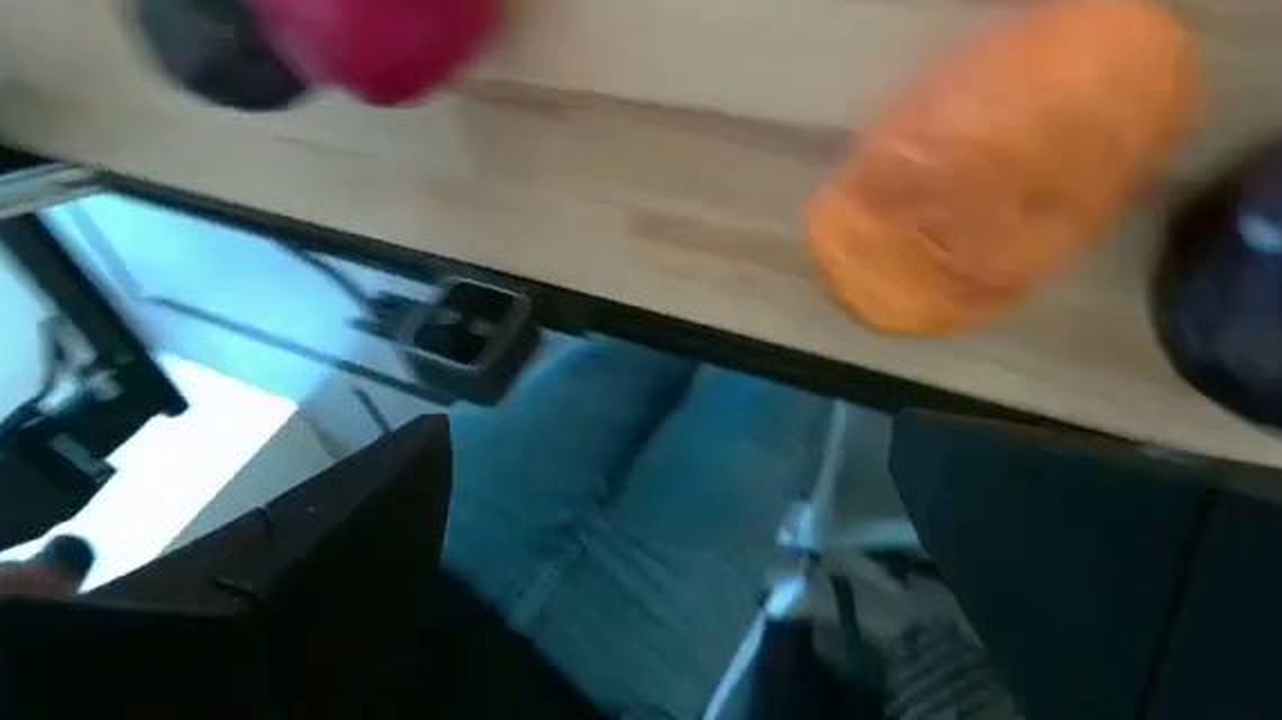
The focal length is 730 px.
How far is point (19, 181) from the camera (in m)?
0.46
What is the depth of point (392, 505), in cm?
8.3
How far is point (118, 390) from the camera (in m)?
0.63
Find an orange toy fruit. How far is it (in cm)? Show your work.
Pixel: (995, 169)
Endpoints: (927, 73), (1087, 243)
Apparent size = √((1087 − 927)² + (243 − 73)²) = 233 px
Actual size ≈ 4.9 cm
Depth = focal length × actual size ÷ apparent size = 730 × 4.9 ÷ 233 = 15.4 cm
